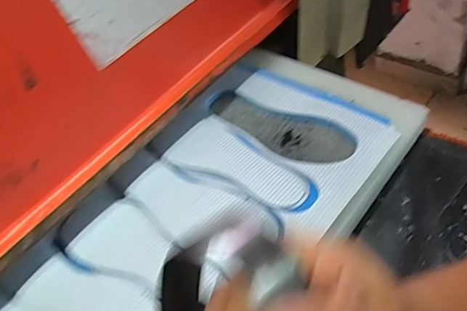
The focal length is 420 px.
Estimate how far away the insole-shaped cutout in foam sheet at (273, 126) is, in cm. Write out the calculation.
Opposite edges: (208, 106), (354, 151)
Actual size ≈ 24.9 cm
Size in pixels = √((354 - 208)² + (151 - 106)²) = 153 px
Distance = focal length · actual size / size in pixels = 420 · 24.9 / 153 = 68.4 cm
